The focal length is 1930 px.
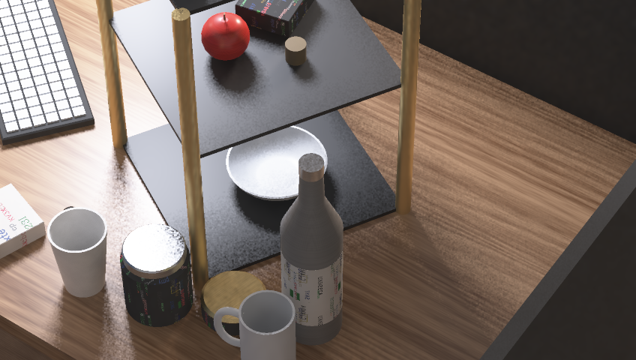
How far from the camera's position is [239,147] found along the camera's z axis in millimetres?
2618

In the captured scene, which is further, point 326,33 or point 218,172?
point 218,172

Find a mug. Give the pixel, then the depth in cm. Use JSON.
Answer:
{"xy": [262, 326], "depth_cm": 240.8}

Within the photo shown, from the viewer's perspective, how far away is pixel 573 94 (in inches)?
105.13

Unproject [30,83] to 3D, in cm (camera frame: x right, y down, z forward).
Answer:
(-40.5, -13.6, 271.7)

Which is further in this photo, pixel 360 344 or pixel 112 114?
pixel 112 114

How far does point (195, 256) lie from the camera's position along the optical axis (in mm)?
2440

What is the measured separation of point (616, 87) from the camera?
2.610 metres

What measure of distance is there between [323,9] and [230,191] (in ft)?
0.943

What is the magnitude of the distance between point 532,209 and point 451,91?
0.242m

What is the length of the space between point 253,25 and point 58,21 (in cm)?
45.1

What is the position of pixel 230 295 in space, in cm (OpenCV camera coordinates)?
(-11.1, 14.6, 244.1)

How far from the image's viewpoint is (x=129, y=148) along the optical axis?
8.691 ft

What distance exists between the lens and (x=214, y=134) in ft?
7.683

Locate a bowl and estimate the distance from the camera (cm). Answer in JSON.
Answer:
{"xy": [272, 163], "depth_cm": 262.5}

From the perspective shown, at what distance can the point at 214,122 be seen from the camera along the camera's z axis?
2.355 metres

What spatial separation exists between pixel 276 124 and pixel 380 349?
31.9cm

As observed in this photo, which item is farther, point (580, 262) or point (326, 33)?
point (326, 33)

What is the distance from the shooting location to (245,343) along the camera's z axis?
2.346 meters
